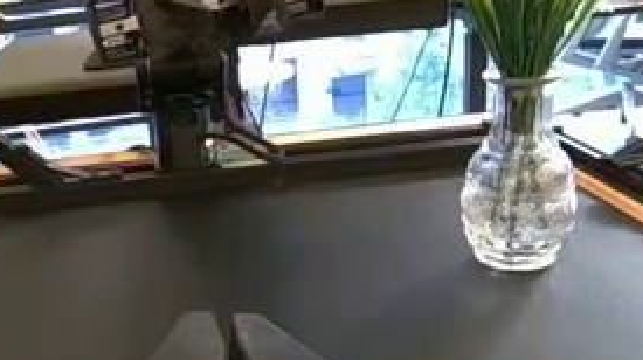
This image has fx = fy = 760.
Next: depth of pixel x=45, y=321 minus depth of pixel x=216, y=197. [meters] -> Something like -0.240 m.
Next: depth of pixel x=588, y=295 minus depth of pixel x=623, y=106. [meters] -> Something like -3.284 m.
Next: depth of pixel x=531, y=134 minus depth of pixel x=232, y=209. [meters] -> Something like -0.158 m.
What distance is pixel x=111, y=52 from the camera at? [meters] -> I'd estimate 0.557 m.
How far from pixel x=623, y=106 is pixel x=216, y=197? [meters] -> Roughly 3.408 m in a straight line.
